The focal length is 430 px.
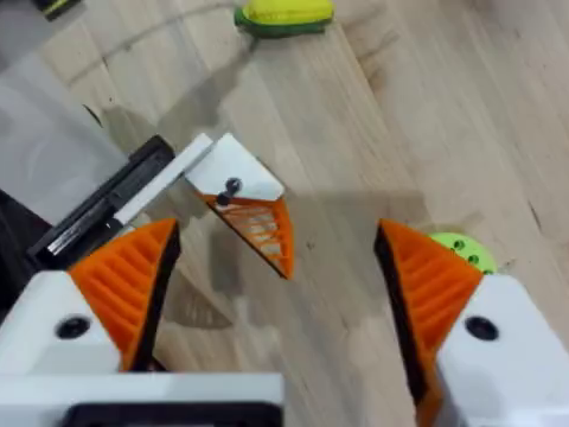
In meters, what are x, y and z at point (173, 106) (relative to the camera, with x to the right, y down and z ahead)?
(-0.109, -0.105, 0.419)

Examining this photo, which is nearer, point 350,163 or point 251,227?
point 251,227

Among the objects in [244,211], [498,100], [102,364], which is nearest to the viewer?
[102,364]

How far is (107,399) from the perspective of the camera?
0.301 ft

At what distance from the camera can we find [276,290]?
1.396 feet

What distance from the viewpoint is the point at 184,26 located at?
16.40 inches

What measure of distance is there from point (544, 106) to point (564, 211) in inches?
3.95

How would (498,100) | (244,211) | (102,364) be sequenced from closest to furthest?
(102,364), (244,211), (498,100)

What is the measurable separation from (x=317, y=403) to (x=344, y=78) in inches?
12.45

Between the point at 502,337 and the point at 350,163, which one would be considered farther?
the point at 350,163

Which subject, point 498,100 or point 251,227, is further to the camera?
point 498,100

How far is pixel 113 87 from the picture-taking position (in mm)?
420

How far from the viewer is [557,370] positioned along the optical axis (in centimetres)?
10.5

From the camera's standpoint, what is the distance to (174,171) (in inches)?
9.51

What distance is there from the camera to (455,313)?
0.126 m

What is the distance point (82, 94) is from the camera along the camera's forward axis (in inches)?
16.57

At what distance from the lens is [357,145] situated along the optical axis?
41.7 cm

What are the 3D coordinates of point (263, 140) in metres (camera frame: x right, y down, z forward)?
(-0.020, -0.071, 0.419)

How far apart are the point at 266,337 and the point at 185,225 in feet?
0.445

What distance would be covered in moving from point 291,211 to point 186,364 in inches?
7.28

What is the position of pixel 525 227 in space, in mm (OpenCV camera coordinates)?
(226, 13, 417)

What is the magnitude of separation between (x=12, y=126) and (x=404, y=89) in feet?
1.100

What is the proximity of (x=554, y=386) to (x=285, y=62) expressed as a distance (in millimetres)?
370
